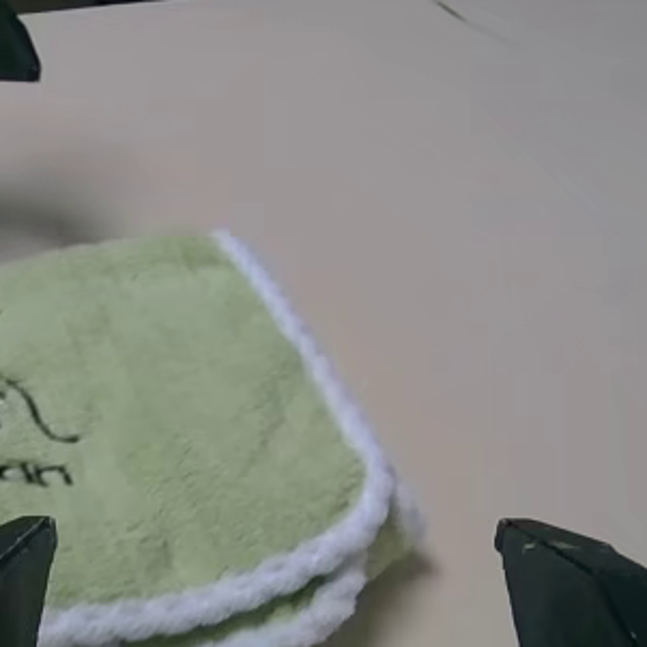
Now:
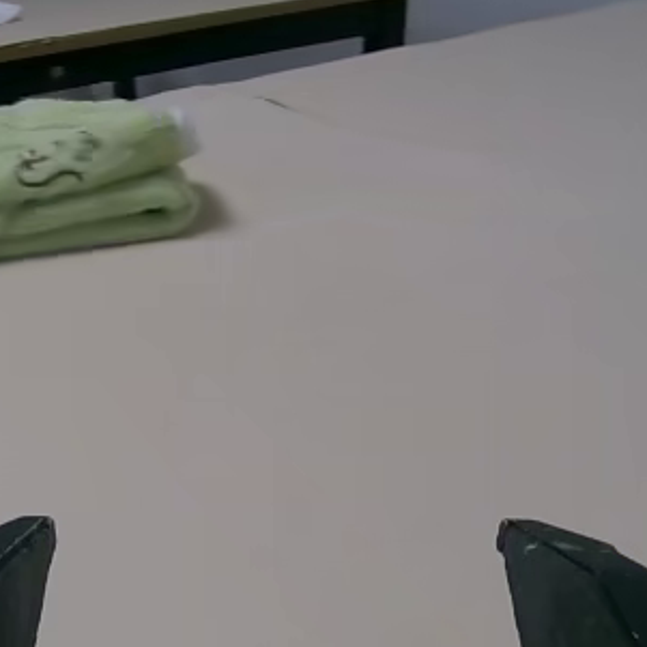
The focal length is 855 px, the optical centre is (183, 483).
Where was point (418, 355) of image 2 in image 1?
[550, 371]
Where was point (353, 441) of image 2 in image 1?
[459, 468]
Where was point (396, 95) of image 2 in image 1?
[593, 17]
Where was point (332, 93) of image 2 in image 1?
[519, 3]
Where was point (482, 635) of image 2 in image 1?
out of view
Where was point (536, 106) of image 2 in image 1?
out of view
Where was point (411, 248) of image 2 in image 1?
[570, 228]
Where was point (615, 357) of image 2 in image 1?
out of view
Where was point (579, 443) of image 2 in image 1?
out of view
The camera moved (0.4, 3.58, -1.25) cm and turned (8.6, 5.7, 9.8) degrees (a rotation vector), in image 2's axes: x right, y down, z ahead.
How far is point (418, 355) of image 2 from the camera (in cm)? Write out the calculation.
Same point in image 1: (550, 371)
Lens distortion: small
With the camera's turn undone = (550, 371) rotated by (-8.6, -5.7, -9.8) degrees = (437, 450)
Shift in y = 450 - 355 = 95 px
Pixels from centre = 450 - 483 = -33 px
Depth = (focal length × move down - pixels from centre × move ahead) / shift = (855 × 3.58 - (-33) × (-1.25)) / 95 = (3060.9 - 41.25) / 95 = 3019.65 / 95 = 31.8 cm
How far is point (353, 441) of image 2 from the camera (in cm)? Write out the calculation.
Same point in image 1: (459, 468)
Lens distortion: small
With the camera's turn undone = (459, 468) rotated by (-8.6, -5.7, -9.8) degrees = (373, 556)
Shift in y = 556 - 441 = 115 px
Pixels from centre = 556 - 483 = 73 px
Depth = (focal length × move down - pixels from centre × move ahead) / shift = (855 × 3.58 - 73 × (-1.25)) / 115 = (3060.9 - (-91.25)) / 115 = 3152.15 / 115 = 27.4 cm
